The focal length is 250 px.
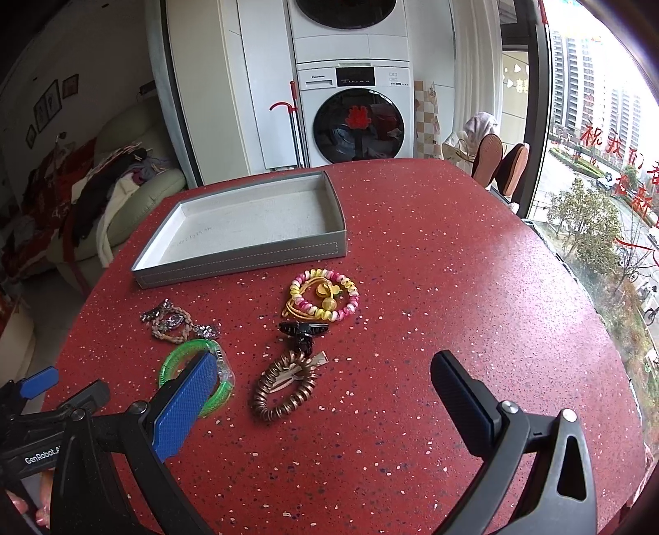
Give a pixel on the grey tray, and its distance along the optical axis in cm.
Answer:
[243,259], 27.9 cm

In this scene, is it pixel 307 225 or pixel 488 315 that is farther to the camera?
pixel 307 225

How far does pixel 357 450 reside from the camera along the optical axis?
146 mm

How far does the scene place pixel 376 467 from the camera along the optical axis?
0.443ft

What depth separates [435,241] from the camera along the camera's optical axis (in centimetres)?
30.2

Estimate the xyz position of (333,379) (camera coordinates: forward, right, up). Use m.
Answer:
(0.189, 0.008, -0.078)

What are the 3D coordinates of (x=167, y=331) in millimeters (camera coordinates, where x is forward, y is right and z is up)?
(238, -171, -56)

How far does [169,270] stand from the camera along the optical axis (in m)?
0.276

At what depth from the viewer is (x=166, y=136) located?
111.8 centimetres

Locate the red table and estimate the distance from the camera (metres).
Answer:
[433, 254], 0.284 metres

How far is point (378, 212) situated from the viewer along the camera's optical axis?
14.41 inches

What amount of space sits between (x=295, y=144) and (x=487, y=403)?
123.6 centimetres

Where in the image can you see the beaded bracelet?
[325, 298]

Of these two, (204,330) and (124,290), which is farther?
(124,290)

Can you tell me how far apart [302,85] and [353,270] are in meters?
1.222

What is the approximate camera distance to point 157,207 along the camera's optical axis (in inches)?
20.90

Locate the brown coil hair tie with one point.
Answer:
(282, 389)

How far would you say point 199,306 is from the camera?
26.1 centimetres

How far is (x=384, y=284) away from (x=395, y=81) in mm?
1282

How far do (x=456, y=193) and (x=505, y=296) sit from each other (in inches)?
10.09

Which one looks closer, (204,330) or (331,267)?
(204,330)
